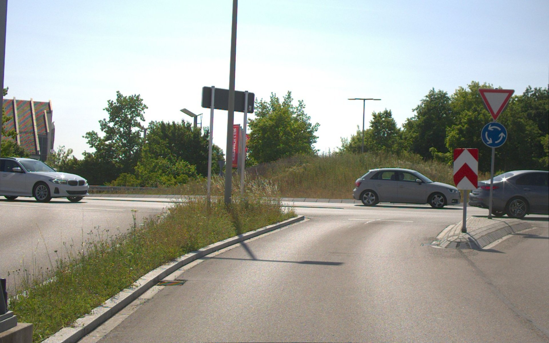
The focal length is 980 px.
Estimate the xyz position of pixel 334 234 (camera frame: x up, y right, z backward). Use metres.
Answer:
(-1.32, 1.23, -19.43)

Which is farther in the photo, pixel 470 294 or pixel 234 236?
pixel 234 236

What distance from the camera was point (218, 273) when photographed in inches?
492

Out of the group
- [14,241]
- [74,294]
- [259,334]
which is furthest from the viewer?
[14,241]

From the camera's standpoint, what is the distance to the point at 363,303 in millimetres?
10243

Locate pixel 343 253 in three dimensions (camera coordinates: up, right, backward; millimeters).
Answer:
(-1347, 1120, -15551)

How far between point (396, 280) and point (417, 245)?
5.32 m

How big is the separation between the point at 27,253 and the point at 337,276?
4.85m

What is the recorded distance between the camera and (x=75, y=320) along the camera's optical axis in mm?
8155

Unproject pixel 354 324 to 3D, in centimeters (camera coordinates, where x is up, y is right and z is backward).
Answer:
(-141, 74, -891)

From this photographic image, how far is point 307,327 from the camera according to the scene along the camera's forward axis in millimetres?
8692

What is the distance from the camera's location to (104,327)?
8.49m

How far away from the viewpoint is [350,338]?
8189mm

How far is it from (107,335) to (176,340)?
2.10ft

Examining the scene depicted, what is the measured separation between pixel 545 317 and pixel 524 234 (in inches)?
461

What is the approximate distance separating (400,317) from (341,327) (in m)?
0.87

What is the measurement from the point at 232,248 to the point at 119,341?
7932 millimetres

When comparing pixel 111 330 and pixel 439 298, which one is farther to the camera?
pixel 439 298

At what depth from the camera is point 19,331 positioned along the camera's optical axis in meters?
6.86

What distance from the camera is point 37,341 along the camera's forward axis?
7.15 meters

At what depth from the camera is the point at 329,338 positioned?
8.19 m

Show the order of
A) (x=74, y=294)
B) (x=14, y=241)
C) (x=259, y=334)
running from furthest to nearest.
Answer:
(x=14, y=241), (x=74, y=294), (x=259, y=334)

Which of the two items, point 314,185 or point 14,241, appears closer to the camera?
point 14,241
